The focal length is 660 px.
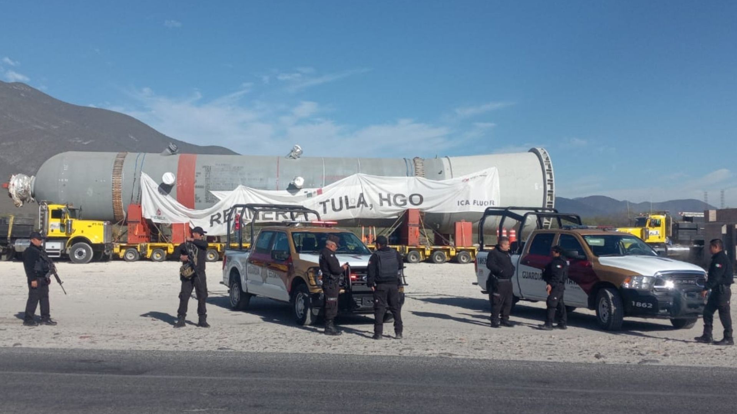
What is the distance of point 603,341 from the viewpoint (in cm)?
1055

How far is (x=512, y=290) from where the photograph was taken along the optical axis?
11.7 metres

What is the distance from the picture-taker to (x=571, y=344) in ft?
33.5

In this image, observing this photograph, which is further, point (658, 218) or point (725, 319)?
point (658, 218)

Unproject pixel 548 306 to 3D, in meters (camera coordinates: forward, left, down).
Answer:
(11.77, -3.22, 1.78)

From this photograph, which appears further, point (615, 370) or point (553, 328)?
point (553, 328)

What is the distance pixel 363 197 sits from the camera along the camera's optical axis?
28.9 m

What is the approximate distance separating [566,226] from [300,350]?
8.03 meters

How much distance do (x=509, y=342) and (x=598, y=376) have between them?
2.56 metres

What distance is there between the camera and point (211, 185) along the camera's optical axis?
2902 centimetres

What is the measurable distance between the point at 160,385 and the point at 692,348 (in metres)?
7.73

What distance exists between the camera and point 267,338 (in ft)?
34.6

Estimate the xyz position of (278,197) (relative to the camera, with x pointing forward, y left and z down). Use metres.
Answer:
(28.52, 3.89, -0.43)

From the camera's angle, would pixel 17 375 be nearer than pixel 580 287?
Yes

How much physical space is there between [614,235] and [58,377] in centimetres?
987

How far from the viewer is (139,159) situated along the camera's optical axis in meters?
29.4

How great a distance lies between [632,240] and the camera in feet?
42.2

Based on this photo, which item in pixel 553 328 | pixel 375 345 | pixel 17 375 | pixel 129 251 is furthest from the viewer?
pixel 129 251

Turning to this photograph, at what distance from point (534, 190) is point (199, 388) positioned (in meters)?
25.3

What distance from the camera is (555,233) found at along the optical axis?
12.9 metres

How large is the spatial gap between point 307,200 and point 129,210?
760cm

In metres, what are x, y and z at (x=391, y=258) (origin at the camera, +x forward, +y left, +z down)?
(10.44, -0.36, 0.81)

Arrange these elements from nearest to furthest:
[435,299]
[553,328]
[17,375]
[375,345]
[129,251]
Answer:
[17,375], [375,345], [553,328], [435,299], [129,251]
